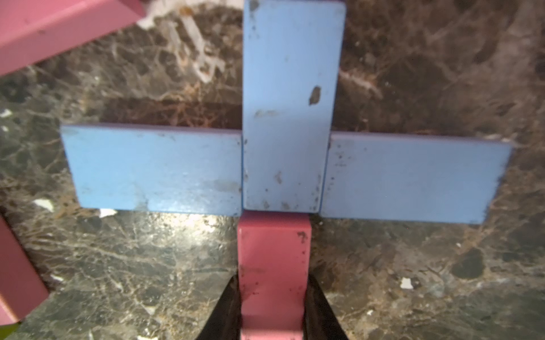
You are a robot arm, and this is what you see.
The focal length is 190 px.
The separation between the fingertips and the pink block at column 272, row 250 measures 33 mm.
